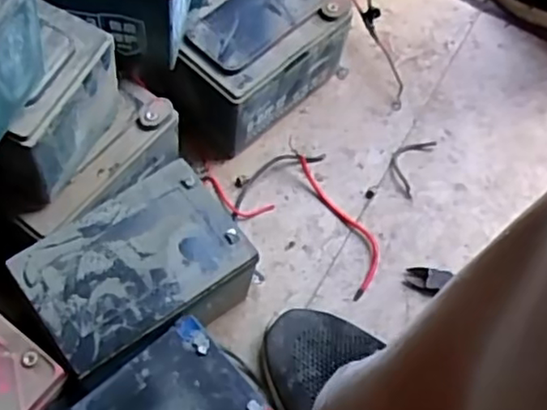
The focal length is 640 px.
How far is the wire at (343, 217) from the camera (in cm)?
57.8
